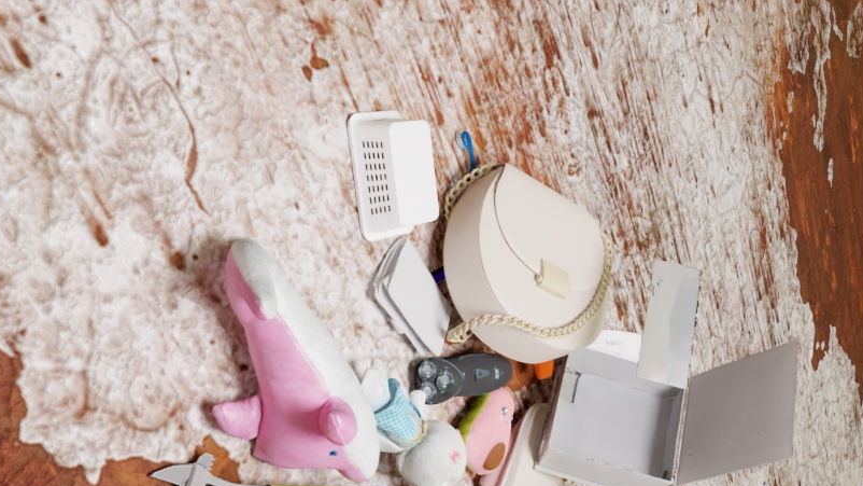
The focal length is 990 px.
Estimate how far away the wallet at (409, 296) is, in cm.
107.2
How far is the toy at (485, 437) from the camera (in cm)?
117.2
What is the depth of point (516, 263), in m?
1.08
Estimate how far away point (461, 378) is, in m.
1.09
